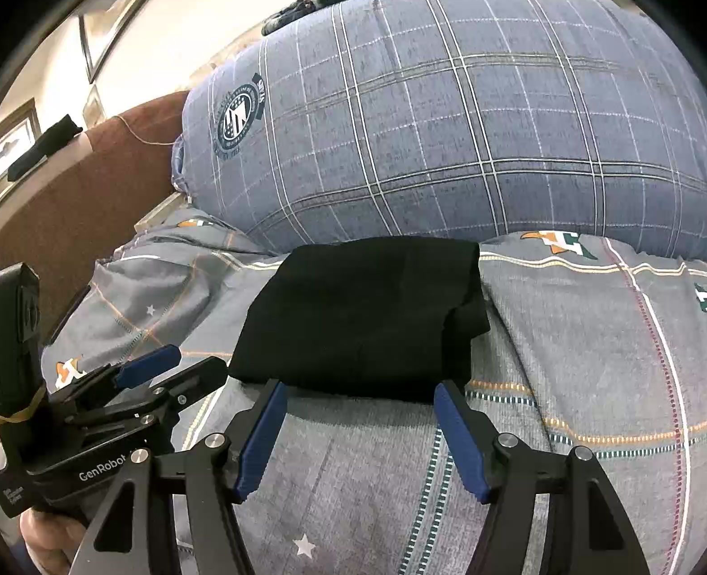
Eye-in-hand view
d(the surface at (196, 235), the surface at (420, 283)) (inches) = 17.9
farthest of the surface at (188, 375) and the surface at (566, 334) = surface at (566, 334)
distance camera to the surface at (219, 369) (inches) = 5.6
the surface at (196, 235) distance to camera (inches) = 18.4
true distance the surface at (278, 352) to the surface at (525, 320) (inches) = 8.1
lens-to-surface at (525, 320) distance (inches) = 7.8
